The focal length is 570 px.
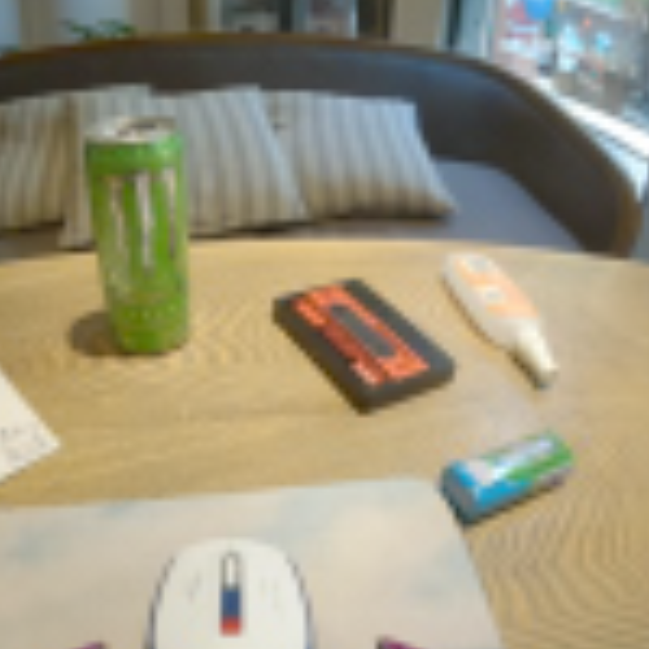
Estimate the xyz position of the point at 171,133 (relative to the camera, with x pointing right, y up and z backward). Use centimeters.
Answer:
(-8.4, 11.5, -31.2)

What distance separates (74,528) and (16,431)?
8.8 cm

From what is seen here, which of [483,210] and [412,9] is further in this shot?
[412,9]

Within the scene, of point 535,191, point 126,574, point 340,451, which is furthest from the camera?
point 535,191

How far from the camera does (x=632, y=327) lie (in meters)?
0.490

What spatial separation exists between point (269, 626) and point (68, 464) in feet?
0.544

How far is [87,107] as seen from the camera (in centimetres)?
111.4

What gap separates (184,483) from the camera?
0.287 metres

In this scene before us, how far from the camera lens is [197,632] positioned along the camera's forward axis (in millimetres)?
177

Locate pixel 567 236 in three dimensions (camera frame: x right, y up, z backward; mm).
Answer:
(538, 211, -1162)

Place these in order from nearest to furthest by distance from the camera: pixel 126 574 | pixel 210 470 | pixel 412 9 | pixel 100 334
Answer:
pixel 126 574
pixel 210 470
pixel 100 334
pixel 412 9

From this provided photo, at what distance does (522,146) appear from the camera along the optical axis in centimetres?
133.1

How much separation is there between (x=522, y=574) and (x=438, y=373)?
0.145m

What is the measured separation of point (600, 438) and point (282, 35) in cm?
126.5

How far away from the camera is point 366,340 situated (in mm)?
383

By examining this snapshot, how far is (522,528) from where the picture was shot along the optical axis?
0.938 feet

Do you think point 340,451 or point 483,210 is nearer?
point 340,451

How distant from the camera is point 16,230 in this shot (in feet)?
3.417

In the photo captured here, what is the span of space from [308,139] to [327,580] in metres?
1.070

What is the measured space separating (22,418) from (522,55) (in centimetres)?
215.0

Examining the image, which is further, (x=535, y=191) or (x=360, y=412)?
(x=535, y=191)

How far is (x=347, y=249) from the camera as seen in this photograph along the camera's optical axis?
52.5cm

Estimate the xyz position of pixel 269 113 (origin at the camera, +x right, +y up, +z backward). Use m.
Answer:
(-0.109, 0.492, -1.247)
